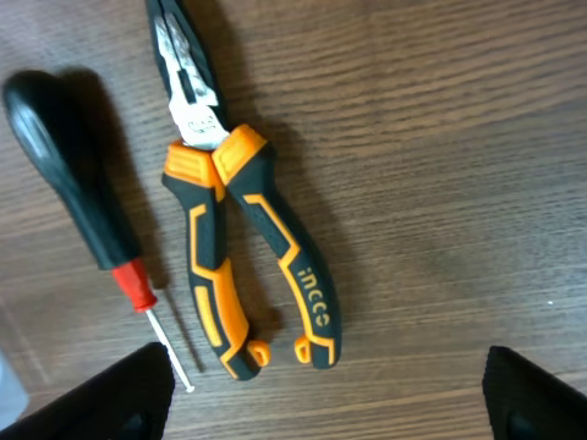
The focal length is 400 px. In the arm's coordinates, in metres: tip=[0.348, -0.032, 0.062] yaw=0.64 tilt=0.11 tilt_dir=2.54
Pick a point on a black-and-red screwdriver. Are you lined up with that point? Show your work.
Black-and-red screwdriver: pixel (54, 136)
Where the gripper would land: (335, 245)
Error right in the image ≈ -0.098 m
Error up in the image ≈ 0.046 m
Image right, in the arm's axes = (cos(yaw), sin(yaw)) = (cos(0.64), sin(0.64)) = (0.802, 0.597)
Image up, in the arm's axes = (-sin(yaw), cos(yaw)) = (-0.597, 0.802)
Move = error right × image right + error up × image up = -0.098 × (0.802, 0.597) + 0.046 × (-0.597, 0.802) = (-0.106, -0.022) m
Goal = tip + move = (0.348, -0.032) + (-0.106, -0.022) = (0.242, -0.054) m
Distance to move = √((-0.106)² + (-0.022)²) = 0.108 m
Lined up (within 0.02 m)? 0.108 ≥ 0.02, so no
